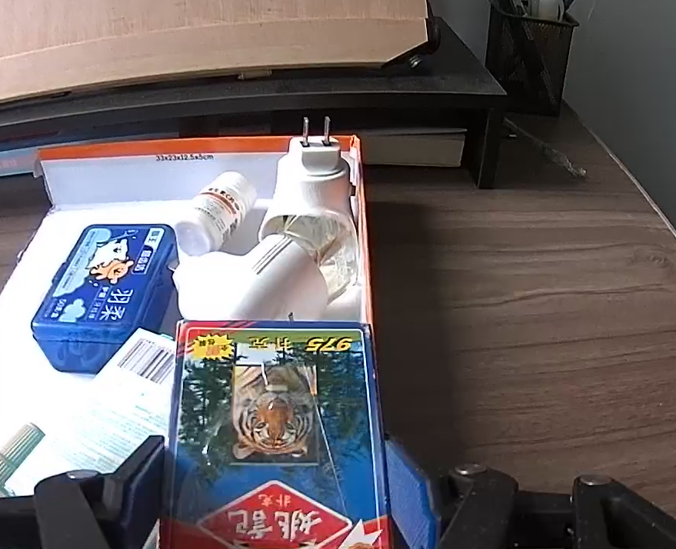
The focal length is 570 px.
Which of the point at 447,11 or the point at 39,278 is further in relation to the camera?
the point at 447,11

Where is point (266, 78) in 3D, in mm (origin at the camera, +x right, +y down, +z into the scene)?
(-46, -135, 375)

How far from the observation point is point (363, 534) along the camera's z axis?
118mm

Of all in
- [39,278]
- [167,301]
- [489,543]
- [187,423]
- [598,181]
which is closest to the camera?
[489,543]

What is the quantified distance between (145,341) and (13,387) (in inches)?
3.52

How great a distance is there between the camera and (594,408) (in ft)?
0.871

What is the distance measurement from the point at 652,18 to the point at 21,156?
0.657 metres

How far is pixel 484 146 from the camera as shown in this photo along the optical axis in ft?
1.282

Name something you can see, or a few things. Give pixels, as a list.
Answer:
- mesh pen holder [530, 55]

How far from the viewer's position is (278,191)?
0.323 meters

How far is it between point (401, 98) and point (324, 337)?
25.1cm

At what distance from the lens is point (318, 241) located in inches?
11.74

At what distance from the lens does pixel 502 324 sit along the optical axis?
310 millimetres

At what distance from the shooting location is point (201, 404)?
13.5 centimetres

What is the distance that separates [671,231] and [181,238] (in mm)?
349

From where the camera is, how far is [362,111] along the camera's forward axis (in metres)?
0.386

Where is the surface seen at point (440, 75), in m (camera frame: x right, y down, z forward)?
(0.074, -0.139, 0.382)
